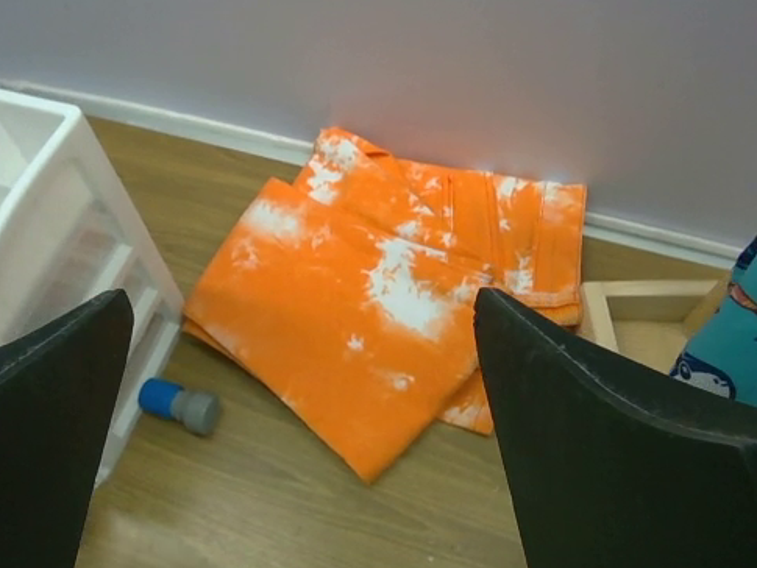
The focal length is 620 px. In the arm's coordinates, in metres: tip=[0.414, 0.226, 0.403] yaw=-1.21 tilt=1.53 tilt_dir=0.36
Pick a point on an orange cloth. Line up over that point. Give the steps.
Orange cloth: pixel (345, 278)
Going straight down, the gripper lands at: (352, 566)
Error right in the image ≈ 0.004 m
Error up in the image ≈ 0.227 m
Image right, in the arm's axes = (cos(yaw), sin(yaw)) = (cos(-1.21), sin(-1.21)) = (0.353, -0.936)
Image up, in the arm's axes = (-sin(yaw), cos(yaw)) = (0.936, 0.353)
Move = error right × image right + error up × image up = 0.004 × (0.353, -0.936) + 0.227 × (0.936, 0.353) = (0.214, 0.076) m
Target = tip + move = (0.414, 0.226) + (0.214, 0.076) = (0.628, 0.302) m
Length of the move = √(0.214² + 0.076²) = 0.227 m
Already lined up (within 0.02 m)? 0.227 ≥ 0.02, so no
